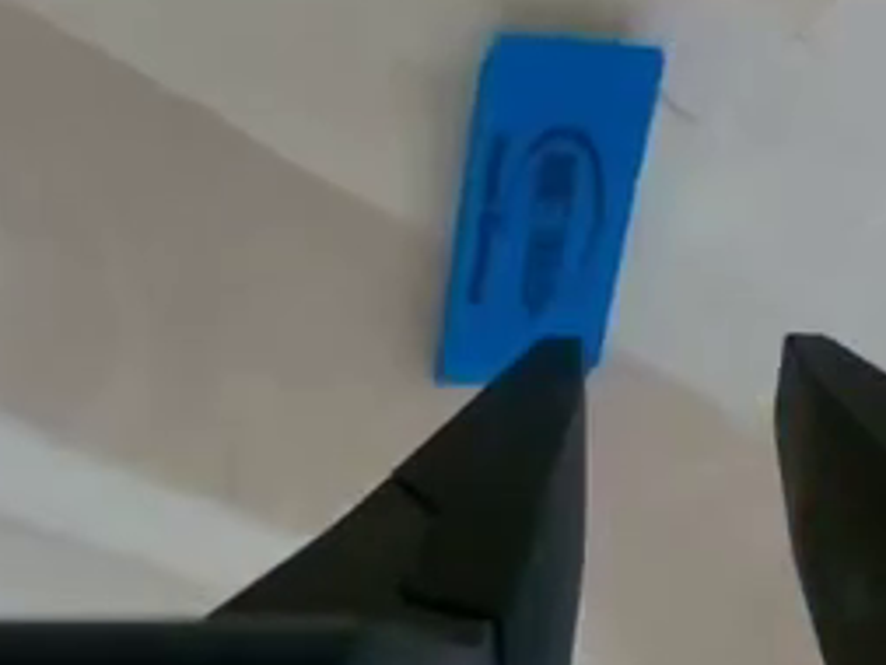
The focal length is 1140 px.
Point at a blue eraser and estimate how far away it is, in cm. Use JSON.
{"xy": [569, 85], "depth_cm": 13.0}
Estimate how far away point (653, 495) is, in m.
0.171
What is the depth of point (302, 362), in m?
0.144
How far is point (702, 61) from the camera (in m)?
0.140
